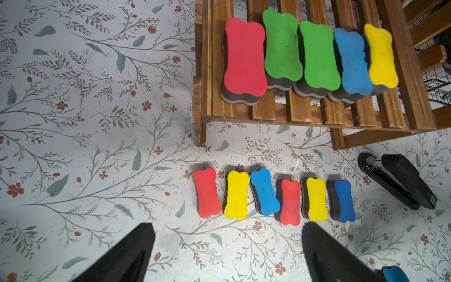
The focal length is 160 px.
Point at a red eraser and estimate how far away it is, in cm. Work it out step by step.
Position in the image: (204, 177)
Endpoints: (197, 194), (216, 191)
Size in the image = sqrt((216 - 197)^2 + (194 - 191)^2) = 19 px
Real size: about 3.1 cm
Depth = focal length * real size / size in the image = 160 * 3.1 / 19 = 26.1 cm
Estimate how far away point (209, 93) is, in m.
0.15
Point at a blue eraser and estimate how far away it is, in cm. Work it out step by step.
Position in the image: (260, 177)
Endpoints: (255, 195), (273, 189)
Size in the image = sqrt((273 - 255)^2 + (195 - 189)^2) = 19 px
Real size: about 3.4 cm
Depth = focal length * real size / size in the image = 160 * 3.4 / 19 = 28.6 cm
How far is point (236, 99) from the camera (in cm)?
14.0
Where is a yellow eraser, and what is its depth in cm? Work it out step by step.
Position in the image: (238, 179)
Endpoints: (227, 194), (247, 196)
Size in the image = sqrt((247 - 227)^2 + (196 - 194)^2) = 20 px
Real size: about 3.4 cm
Depth = focal length * real size / size in the image = 160 * 3.4 / 20 = 27.2 cm
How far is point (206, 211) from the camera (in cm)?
24.5
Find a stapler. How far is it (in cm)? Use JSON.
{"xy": [407, 187], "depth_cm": 30.4}
